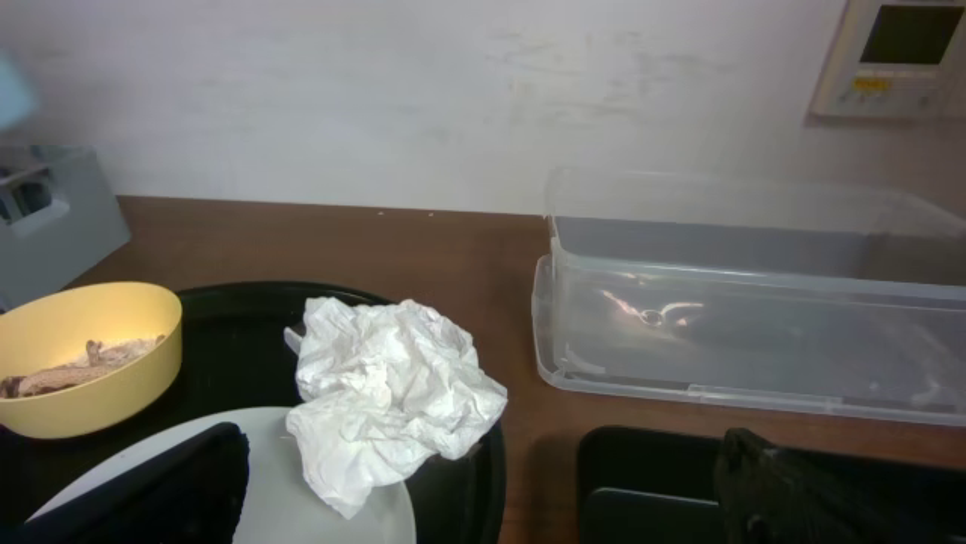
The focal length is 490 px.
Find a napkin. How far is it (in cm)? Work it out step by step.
Location: (403, 405)
Endpoints: (289, 431), (466, 333)
Size in the image = √((466 - 289)² + (431 - 333)²) = 202 px
Real size ≈ 11.5 cm
Distance from the camera = focal length × real size / size in the image = 490 × 11.5 / 202 = 27.9 cm
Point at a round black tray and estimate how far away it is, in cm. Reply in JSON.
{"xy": [236, 375], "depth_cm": 34.7}
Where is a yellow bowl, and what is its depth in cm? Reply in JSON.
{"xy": [109, 312], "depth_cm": 36.0}
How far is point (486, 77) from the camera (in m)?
0.549
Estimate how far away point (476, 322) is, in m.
0.421
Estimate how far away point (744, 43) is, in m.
0.514
